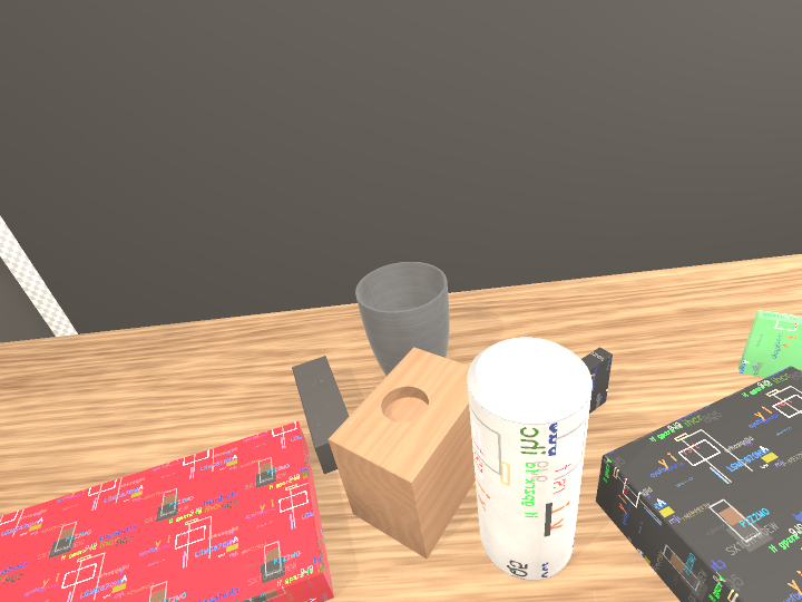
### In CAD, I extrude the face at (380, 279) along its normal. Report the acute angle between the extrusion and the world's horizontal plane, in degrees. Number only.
1

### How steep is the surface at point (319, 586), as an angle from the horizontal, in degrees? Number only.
90

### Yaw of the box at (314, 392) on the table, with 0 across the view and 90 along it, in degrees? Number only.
69

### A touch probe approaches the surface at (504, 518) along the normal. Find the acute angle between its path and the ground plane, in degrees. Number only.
0

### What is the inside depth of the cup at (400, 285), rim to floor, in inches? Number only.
3.4

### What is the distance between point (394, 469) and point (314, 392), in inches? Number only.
5.3

